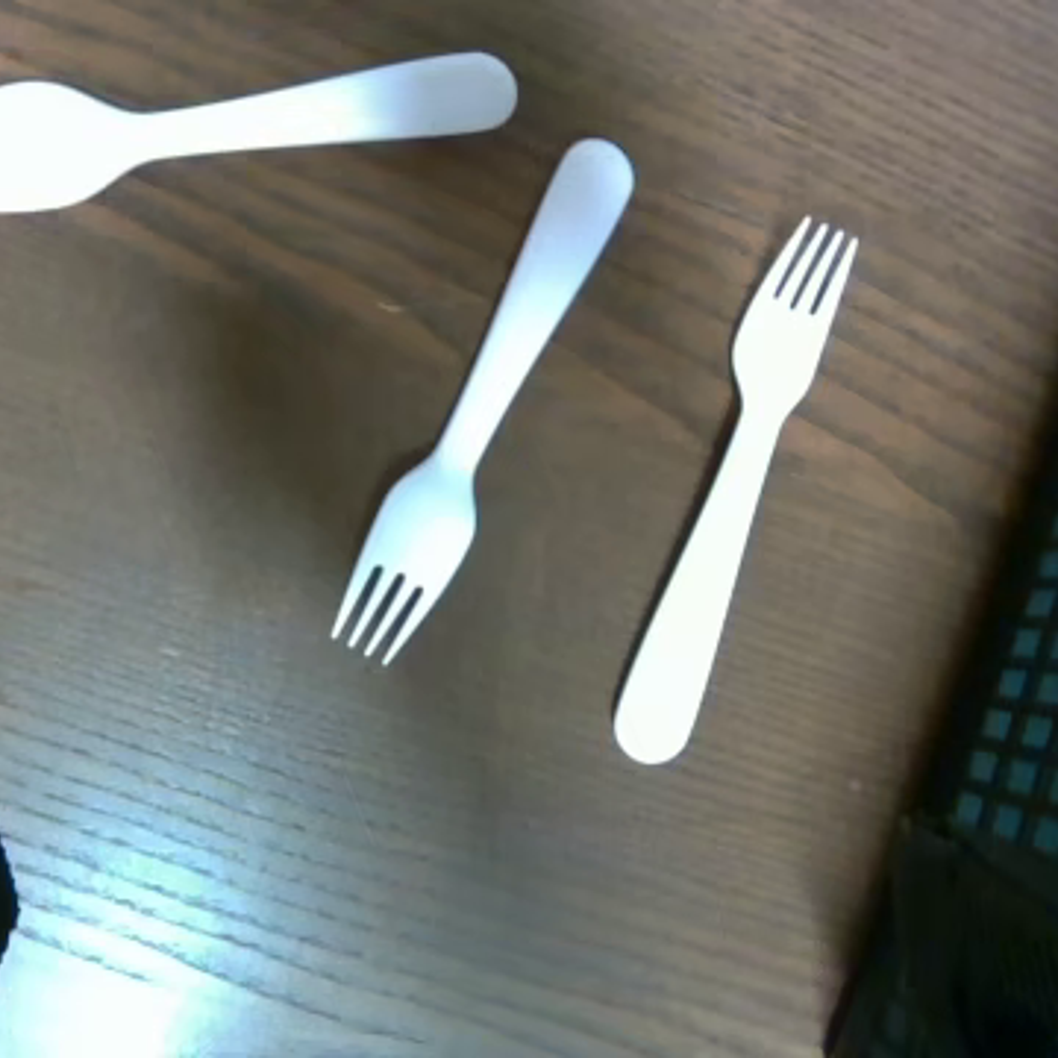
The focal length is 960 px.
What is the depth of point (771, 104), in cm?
28.7
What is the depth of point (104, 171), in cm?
25.2
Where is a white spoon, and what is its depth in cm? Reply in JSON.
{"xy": [33, 145], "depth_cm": 24.8}
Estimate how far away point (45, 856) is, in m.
0.244
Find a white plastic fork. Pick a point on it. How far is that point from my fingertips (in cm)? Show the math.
Where the fingertips would meet: at (433, 867), depth ≈ 9.5 cm
White plastic fork: at (797, 298), depth ≈ 28.4 cm
Forward = object depth - fingertip depth = 28.4 - 9.5 = 18.9 cm
Right of the fingertips ≈ 10.7 cm
Down from the fingertips ≈ -10.3 cm
Total distance = √(forward² + right² + down²) = √(18.9² + 10.7² + (-10.3)²) = 24.0 cm
